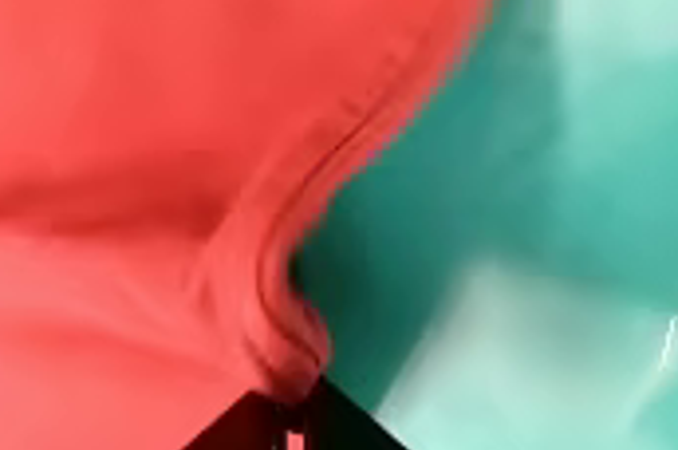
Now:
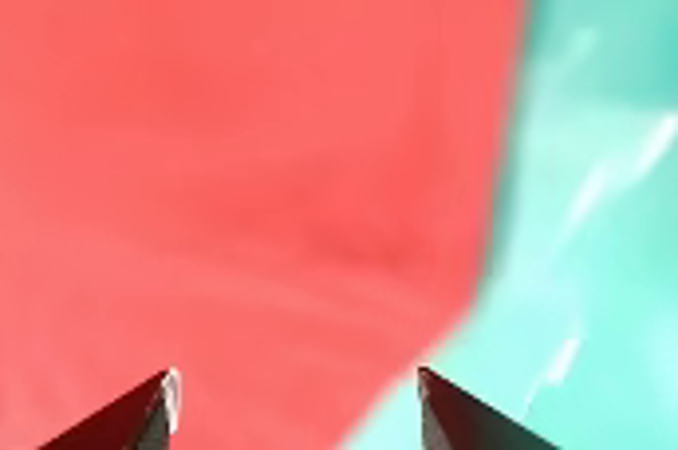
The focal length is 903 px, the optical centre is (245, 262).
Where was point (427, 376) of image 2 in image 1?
on the gripper
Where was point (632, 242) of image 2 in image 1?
out of view
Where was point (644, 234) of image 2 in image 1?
out of view
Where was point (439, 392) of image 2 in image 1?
on the gripper
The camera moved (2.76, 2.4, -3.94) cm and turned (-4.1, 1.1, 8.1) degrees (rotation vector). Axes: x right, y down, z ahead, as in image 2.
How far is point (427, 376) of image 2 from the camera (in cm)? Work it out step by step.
In image 1: it moves with the camera, so can't triangulate
Depth by eye ≈ 16.2 cm
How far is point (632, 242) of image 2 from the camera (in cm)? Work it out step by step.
In image 1: out of view, so can't triangulate
Depth by eye ≈ 22.9 cm
